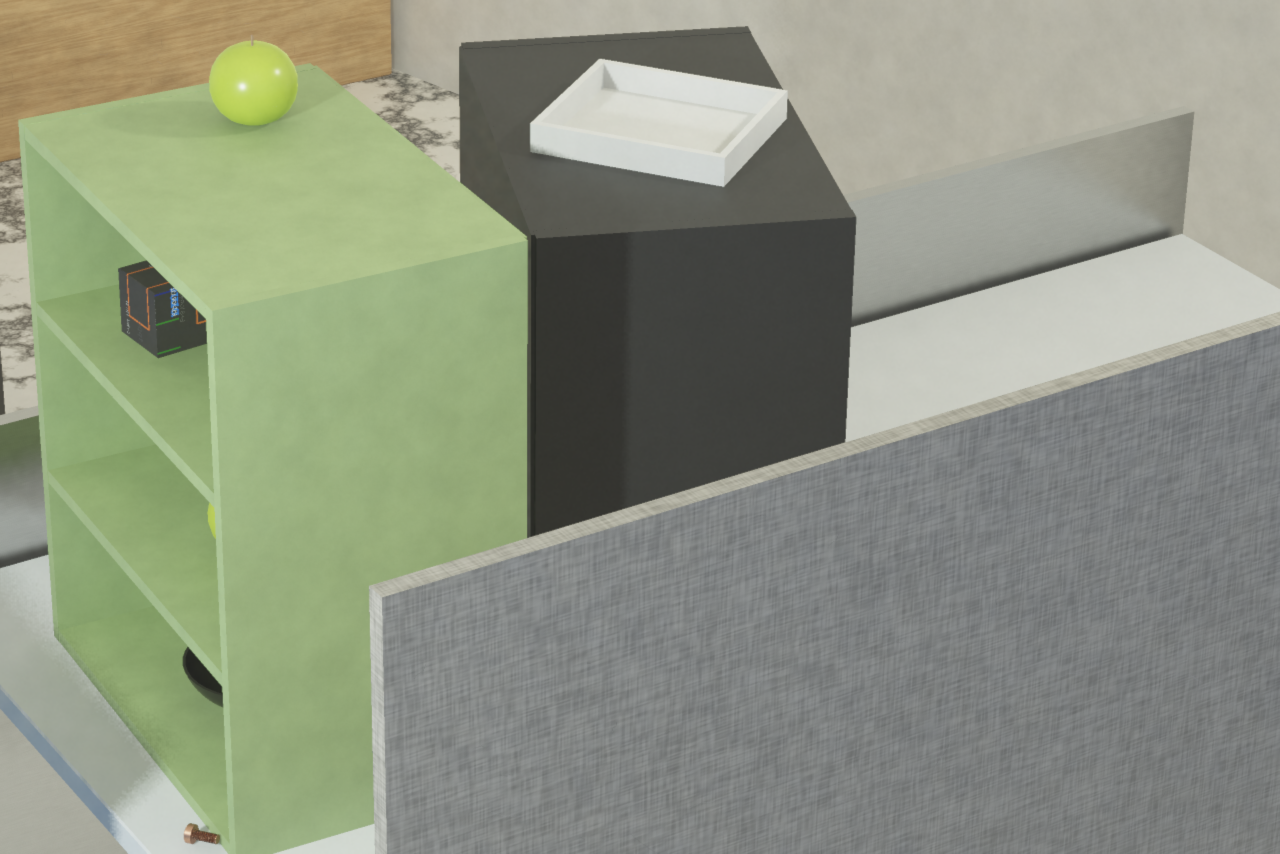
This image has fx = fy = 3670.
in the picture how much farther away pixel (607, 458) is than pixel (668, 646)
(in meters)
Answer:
Taking pixel (668, 646) as the reference, pixel (607, 458) is farther away by 0.51 meters.
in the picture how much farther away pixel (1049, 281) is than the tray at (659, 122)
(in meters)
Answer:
Taking the tray at (659, 122) as the reference, pixel (1049, 281) is farther away by 0.90 meters.
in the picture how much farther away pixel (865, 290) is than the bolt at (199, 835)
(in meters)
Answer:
Taking the bolt at (199, 835) as the reference, pixel (865, 290) is farther away by 0.98 meters.
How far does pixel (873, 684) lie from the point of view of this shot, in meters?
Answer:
The scene depth at pixel (873, 684) is 3.13 meters.
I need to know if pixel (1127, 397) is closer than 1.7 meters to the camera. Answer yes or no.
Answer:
No
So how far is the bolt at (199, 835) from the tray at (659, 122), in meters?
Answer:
The real-world distance between the bolt at (199, 835) and the tray at (659, 122) is approximately 0.82 meters.
